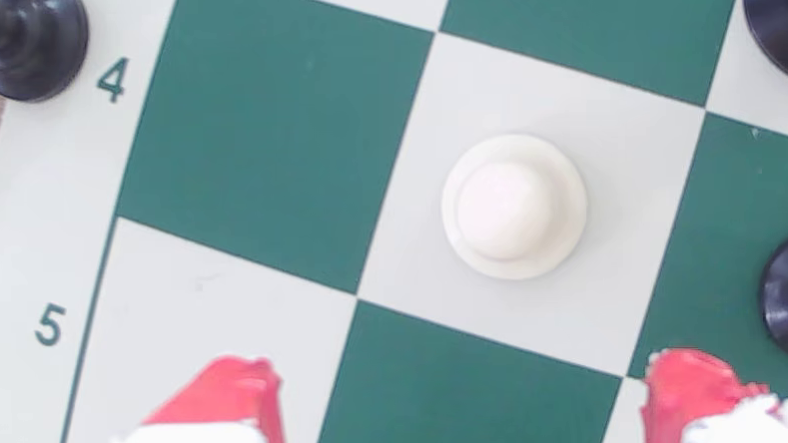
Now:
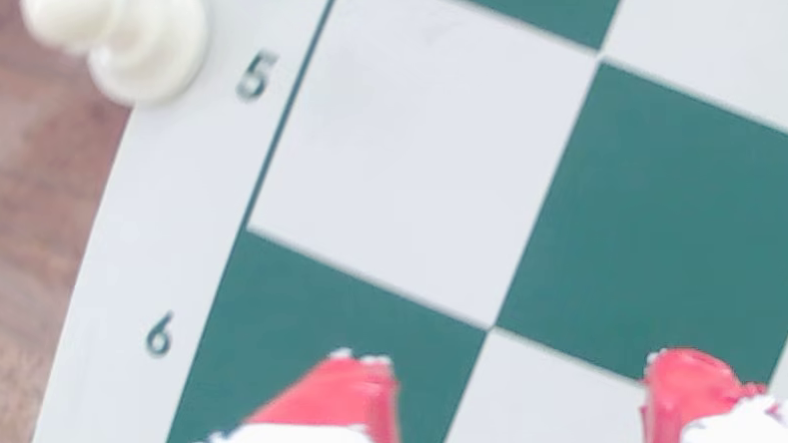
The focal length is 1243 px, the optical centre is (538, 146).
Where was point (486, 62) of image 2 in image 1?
[251, 309]
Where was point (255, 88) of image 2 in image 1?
[50, 335]
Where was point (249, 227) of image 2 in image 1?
out of view
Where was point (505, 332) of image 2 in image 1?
out of view
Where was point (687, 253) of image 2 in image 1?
out of view
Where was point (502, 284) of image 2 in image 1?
out of view
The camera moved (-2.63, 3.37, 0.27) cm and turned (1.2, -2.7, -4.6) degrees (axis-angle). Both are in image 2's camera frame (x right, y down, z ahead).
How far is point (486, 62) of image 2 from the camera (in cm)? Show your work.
Match in image 1: (251, 309)
Lens distortion: too large to triangulate
Depth ~ 16.2 cm
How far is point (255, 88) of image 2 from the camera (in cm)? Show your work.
Match in image 1: (50, 335)
Lens distortion: too large to triangulate
Depth ~ 16.4 cm
